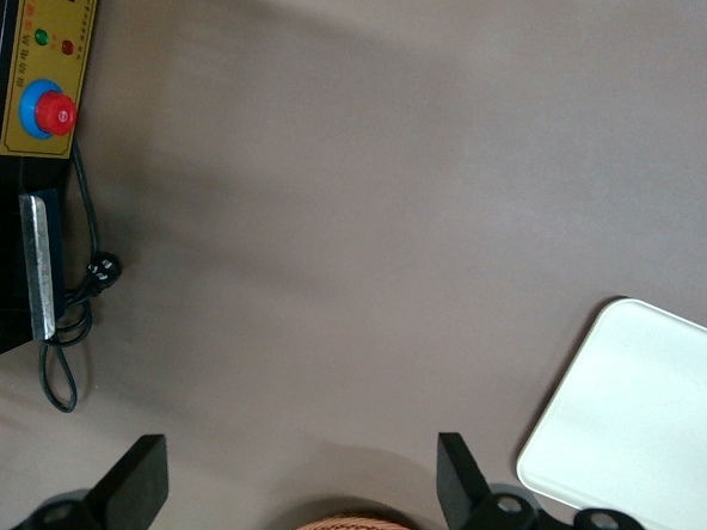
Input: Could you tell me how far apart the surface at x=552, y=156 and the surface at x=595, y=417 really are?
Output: ~29.7 centimetres
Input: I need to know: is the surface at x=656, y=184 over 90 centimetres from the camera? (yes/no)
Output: No
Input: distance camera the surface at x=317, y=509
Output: ~56.4 centimetres
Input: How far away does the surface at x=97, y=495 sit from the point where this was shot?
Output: ~10.3 centimetres
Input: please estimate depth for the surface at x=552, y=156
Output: ~47.4 centimetres
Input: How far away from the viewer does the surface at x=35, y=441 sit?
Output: ~57.8 centimetres
